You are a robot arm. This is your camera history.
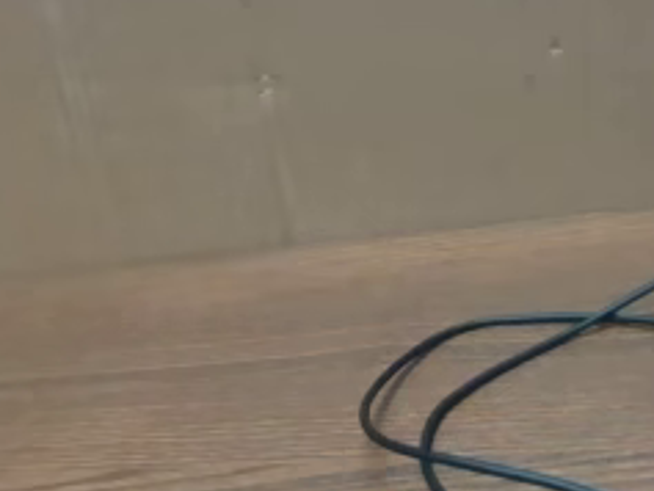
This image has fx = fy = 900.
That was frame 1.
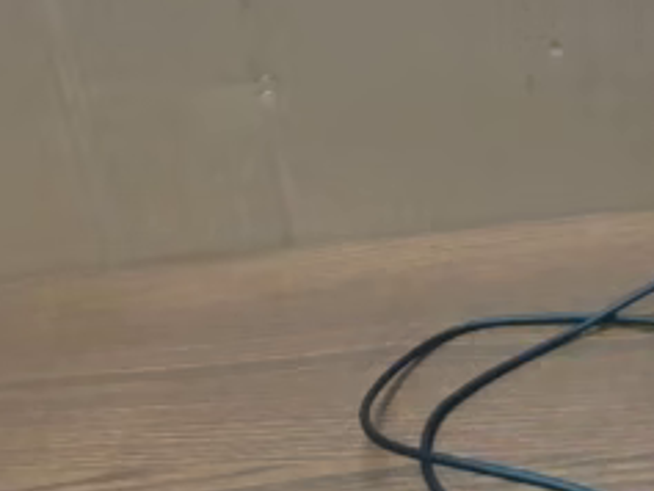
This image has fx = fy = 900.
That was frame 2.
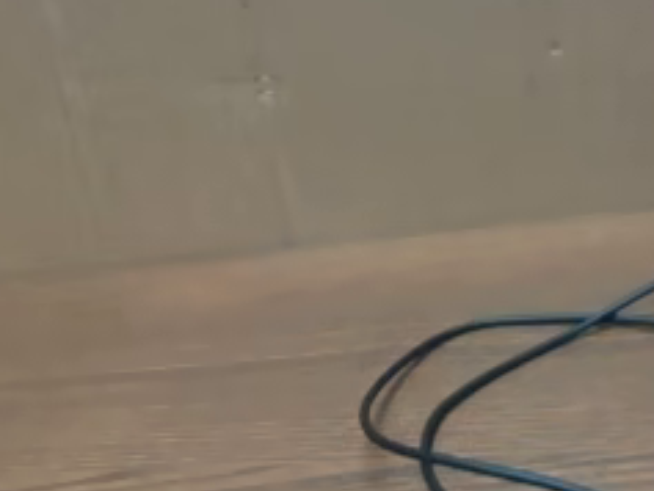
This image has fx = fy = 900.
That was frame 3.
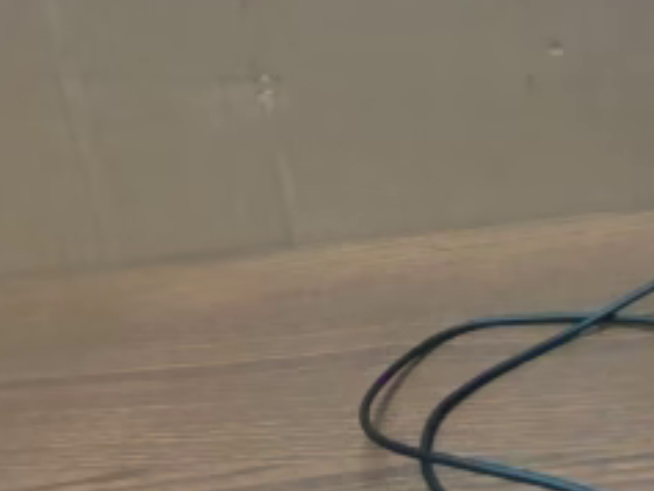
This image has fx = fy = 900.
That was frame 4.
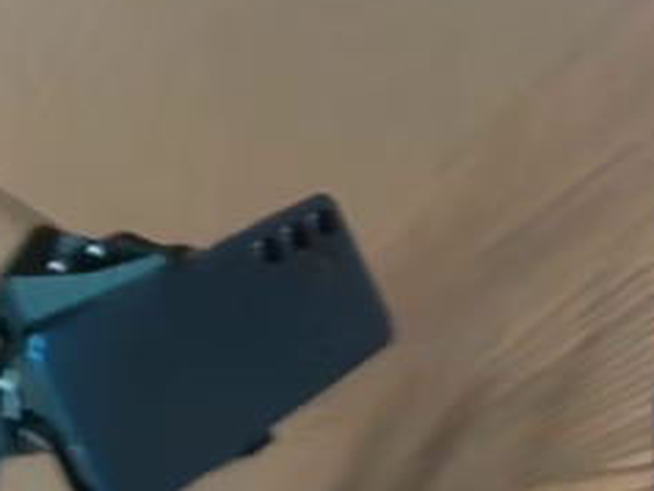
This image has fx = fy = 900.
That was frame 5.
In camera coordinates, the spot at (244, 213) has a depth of 95 cm.
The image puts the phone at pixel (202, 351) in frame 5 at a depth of 34 cm.
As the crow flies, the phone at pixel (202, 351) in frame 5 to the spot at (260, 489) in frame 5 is 44 cm.
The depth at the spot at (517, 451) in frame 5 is 44 cm.
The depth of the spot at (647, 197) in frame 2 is 59 cm.
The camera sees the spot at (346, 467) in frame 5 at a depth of 62 cm.
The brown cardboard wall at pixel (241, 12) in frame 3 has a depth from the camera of 59 cm.
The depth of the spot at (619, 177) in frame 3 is 59 cm.
